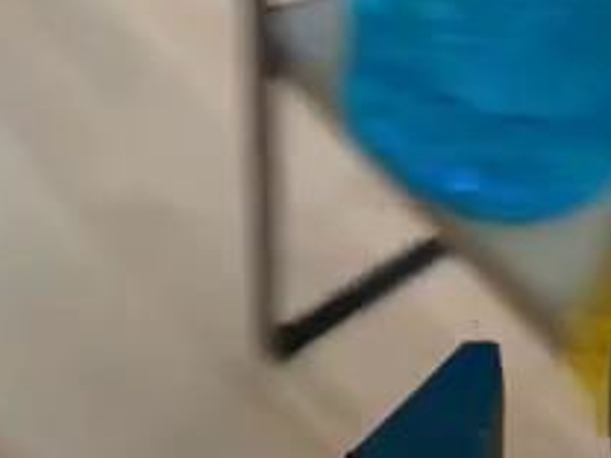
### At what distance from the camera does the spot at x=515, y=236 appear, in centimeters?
Its depth is about 18.3 cm.

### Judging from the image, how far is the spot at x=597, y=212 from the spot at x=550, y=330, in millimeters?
Around 27 mm, point to point.

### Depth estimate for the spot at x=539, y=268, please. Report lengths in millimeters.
Estimated at 180 mm.

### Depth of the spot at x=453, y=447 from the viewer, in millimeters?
Roughly 76 mm.

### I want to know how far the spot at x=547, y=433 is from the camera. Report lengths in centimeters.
Maybe 31.6 cm.

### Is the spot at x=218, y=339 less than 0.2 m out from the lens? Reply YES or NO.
NO.

